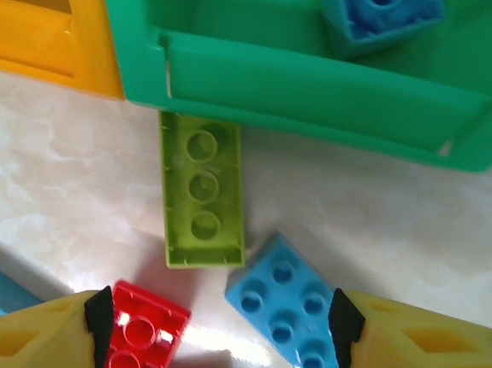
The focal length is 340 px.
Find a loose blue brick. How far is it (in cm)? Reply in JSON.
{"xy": [287, 300], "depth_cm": 12.9}
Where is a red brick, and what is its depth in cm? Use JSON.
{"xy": [142, 331], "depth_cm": 13.2}
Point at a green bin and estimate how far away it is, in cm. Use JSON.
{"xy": [287, 74], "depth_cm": 9.7}
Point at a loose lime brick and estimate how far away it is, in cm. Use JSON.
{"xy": [202, 189], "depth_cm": 13.8}
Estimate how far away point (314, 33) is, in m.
0.133
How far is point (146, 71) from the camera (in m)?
0.101
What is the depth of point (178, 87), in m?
0.106
